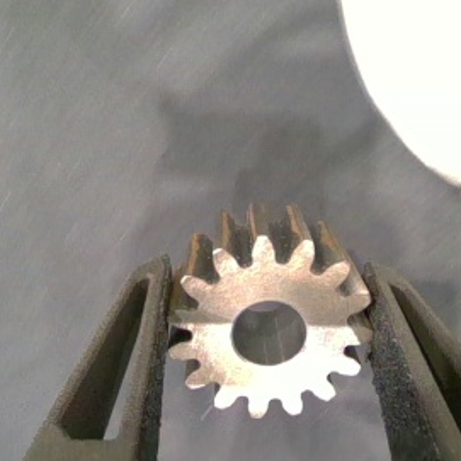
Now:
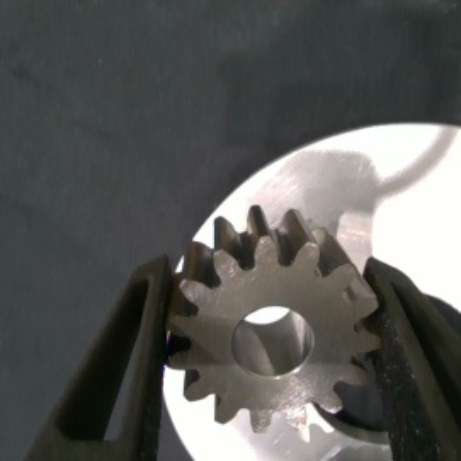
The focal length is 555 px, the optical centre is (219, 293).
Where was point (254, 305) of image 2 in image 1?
moved
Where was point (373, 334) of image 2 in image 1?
on the gripper
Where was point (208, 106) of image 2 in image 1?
out of view
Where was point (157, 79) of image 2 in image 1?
out of view
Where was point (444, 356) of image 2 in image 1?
on the gripper
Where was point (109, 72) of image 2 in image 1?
out of view
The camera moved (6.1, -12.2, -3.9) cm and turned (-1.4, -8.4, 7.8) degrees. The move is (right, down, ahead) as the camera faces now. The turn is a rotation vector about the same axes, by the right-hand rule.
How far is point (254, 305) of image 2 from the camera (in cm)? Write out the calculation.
In image 1: it moved, so can't triangulate
Depth by eye ≈ 10.7 cm
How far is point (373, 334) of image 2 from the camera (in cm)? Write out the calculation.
In image 1: it moves with the camera, so can't triangulate
Depth by eye ≈ 11.0 cm
